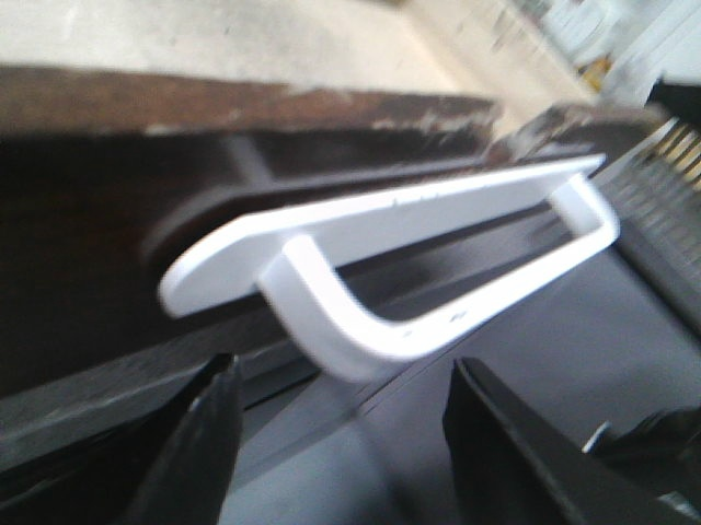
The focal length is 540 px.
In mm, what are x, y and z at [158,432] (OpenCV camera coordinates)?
(-28, 28, 79)

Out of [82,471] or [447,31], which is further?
[447,31]

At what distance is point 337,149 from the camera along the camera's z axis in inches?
3.49

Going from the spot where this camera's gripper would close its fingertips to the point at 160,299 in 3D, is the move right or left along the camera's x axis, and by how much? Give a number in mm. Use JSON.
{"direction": "left", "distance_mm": 33}

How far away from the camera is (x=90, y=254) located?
0.239 ft

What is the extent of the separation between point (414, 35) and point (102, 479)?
31.5cm

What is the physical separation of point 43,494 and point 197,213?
4.0 centimetres

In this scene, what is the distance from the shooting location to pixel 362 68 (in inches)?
10.41

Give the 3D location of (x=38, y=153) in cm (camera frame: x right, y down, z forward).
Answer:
(-3.0, -0.8, 5.3)

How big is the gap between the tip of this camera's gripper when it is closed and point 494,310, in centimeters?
3.9

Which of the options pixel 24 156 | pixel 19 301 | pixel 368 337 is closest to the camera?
pixel 24 156

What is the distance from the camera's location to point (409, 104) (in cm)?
10.1

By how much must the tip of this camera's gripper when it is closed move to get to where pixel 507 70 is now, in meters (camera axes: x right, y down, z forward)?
(0.091, -0.132, 0.198)

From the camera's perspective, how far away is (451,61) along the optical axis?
333mm

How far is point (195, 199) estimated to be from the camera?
7.6 cm

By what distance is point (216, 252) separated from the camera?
0.084 m

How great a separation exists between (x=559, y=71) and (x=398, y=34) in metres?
0.093

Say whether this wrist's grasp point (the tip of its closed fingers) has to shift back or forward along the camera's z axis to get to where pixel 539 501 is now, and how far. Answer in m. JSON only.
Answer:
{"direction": "back", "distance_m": 0.044}

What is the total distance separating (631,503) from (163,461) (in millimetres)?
59

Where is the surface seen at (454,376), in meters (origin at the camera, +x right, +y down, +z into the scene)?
(0.021, 0.028, 0.113)

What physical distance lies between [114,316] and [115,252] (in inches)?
0.83

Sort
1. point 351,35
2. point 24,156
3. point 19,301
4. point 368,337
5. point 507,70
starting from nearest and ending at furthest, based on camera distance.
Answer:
point 24,156, point 19,301, point 368,337, point 351,35, point 507,70

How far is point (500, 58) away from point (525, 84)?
0.073ft

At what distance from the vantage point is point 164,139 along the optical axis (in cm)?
6.2

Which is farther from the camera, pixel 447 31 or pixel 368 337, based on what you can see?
pixel 447 31

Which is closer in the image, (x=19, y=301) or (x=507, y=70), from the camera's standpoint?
(x=19, y=301)

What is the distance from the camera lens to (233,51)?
20.5 cm
